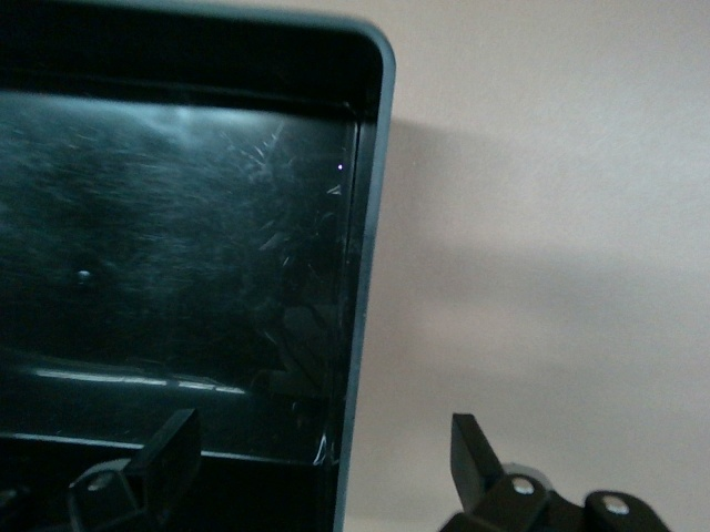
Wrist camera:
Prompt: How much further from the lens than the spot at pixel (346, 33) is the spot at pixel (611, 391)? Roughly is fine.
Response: Roughly 6 inches.

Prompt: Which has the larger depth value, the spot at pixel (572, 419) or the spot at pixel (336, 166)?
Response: The spot at pixel (572, 419) lies farther out.

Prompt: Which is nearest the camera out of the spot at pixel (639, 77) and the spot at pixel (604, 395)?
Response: The spot at pixel (639, 77) is in front.

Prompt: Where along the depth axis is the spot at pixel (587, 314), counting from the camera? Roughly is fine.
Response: Roughly 10 inches.

